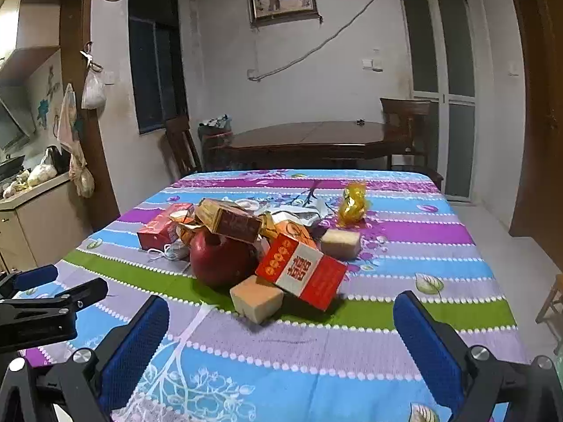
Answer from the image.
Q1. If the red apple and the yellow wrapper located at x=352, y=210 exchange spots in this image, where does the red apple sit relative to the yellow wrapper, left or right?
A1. right

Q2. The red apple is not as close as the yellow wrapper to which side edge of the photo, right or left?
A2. right

